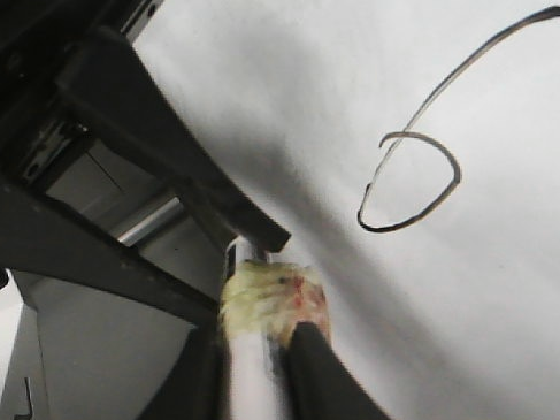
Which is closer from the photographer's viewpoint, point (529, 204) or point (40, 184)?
point (40, 184)

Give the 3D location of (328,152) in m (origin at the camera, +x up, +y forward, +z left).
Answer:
(0.026, 0.259, -0.022)

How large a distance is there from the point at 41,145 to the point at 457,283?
0.153m

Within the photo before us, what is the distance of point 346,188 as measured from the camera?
0.831 ft

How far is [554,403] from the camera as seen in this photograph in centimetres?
19.2

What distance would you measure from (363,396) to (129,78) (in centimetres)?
10.0

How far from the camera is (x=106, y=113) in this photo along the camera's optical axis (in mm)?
138

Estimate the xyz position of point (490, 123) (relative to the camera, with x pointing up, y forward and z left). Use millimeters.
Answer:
(29, 198, -72)

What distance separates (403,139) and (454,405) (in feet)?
0.346

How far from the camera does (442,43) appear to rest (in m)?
0.209

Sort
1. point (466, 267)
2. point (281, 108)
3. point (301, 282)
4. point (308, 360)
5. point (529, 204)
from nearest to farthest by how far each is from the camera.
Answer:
1. point (308, 360)
2. point (301, 282)
3. point (529, 204)
4. point (466, 267)
5. point (281, 108)

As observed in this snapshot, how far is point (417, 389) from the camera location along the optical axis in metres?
0.236

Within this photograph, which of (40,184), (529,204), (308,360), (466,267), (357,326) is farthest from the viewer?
(357,326)

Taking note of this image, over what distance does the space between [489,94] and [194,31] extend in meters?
0.195

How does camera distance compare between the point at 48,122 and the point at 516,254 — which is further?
the point at 516,254

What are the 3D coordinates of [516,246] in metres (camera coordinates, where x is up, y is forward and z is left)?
(-0.013, 0.196, -0.080)

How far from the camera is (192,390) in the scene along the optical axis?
0.282 feet

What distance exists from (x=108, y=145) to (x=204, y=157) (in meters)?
0.026

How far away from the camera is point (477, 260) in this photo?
208 mm

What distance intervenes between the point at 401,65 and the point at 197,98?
15.3cm

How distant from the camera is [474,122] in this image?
0.202m

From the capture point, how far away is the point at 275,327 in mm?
110

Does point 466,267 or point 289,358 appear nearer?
point 289,358
